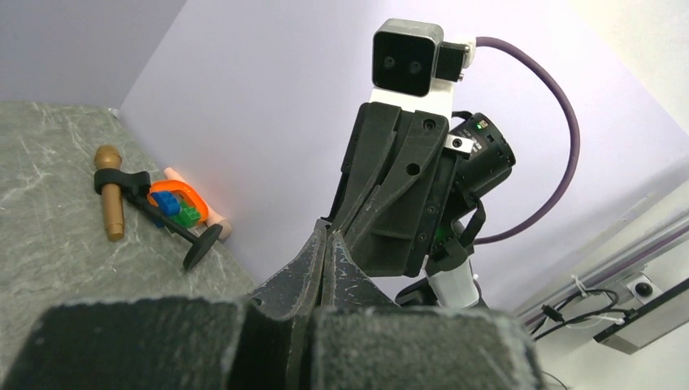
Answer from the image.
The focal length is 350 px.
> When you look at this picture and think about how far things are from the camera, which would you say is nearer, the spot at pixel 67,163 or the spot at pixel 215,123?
the spot at pixel 67,163
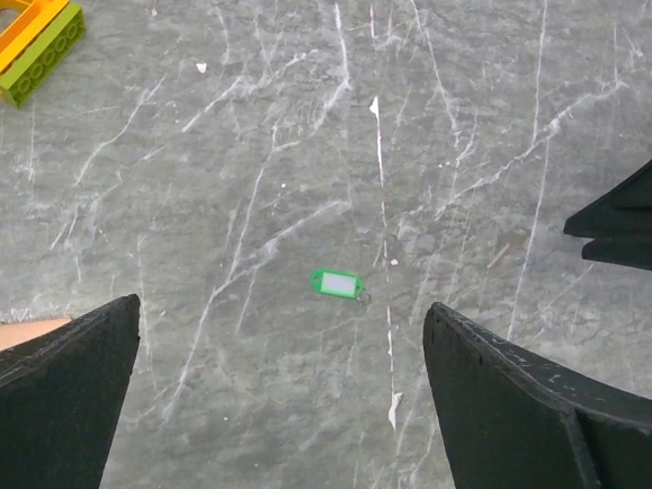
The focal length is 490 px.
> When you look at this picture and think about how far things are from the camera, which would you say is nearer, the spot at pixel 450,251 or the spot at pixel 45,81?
the spot at pixel 45,81
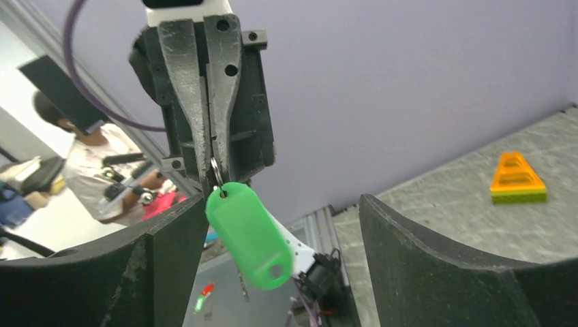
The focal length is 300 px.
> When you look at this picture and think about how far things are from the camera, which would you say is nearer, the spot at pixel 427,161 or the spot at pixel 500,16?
the spot at pixel 500,16
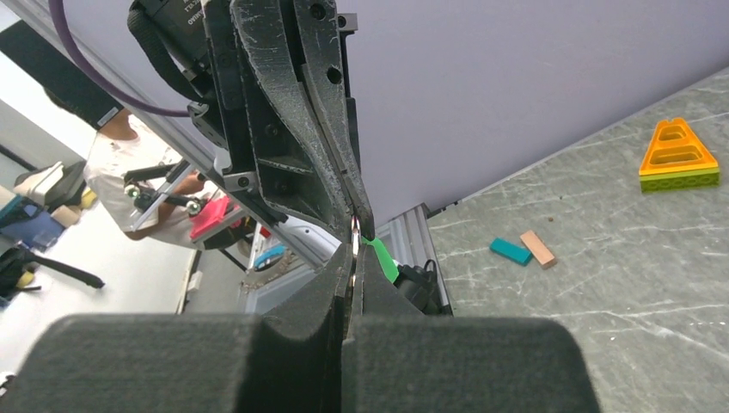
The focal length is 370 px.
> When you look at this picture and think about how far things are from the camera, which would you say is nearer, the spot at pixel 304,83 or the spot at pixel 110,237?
the spot at pixel 304,83
